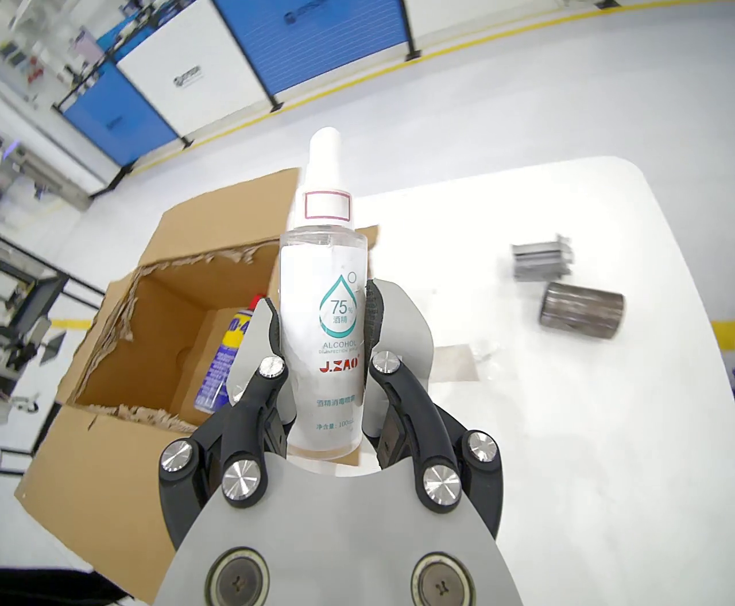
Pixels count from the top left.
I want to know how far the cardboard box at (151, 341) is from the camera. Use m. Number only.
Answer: 0.460
